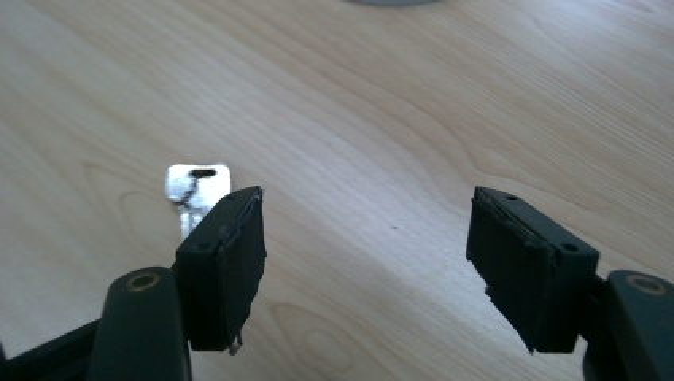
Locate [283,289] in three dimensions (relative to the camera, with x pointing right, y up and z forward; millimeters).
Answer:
(-25, -47, 165)

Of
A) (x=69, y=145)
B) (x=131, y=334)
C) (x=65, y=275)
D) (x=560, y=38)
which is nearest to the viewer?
(x=131, y=334)

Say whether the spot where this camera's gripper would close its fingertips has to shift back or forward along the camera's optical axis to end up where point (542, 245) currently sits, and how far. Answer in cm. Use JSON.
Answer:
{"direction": "back", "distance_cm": 4.2}

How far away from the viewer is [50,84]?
0.200 m

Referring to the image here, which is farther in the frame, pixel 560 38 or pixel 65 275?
pixel 560 38

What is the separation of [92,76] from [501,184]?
0.240 m

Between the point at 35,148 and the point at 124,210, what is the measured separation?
0.066 m

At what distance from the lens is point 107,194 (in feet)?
0.589

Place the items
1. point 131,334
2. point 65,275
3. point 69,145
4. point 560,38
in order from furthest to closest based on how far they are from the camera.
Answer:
1. point 560,38
2. point 69,145
3. point 65,275
4. point 131,334

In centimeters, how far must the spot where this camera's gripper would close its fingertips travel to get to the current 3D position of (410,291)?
7.1

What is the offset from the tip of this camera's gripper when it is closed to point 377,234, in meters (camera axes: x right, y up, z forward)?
(0.012, -0.013, 0.060)

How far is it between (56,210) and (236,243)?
0.159m

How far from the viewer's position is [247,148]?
0.614 ft

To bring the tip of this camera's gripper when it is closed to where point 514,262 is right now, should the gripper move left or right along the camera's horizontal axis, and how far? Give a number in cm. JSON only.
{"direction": "right", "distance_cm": 3.2}

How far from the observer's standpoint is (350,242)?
172mm

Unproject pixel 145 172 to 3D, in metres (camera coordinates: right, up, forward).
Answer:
(-0.101, 0.010, 0.183)

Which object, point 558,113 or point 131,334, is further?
point 558,113

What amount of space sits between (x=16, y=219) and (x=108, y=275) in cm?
6.0

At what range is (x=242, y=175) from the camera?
183 millimetres

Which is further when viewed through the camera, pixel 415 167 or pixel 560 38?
pixel 560 38

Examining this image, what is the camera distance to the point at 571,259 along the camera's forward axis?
0.067 m

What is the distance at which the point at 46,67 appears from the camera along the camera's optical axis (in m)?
0.204

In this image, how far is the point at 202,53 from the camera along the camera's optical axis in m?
0.206

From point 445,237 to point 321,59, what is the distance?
0.407 feet

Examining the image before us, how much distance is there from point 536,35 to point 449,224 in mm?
135

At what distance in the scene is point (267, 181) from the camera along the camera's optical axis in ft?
0.595

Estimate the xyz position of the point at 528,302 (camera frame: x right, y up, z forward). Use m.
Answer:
(0.042, -0.024, 0.074)
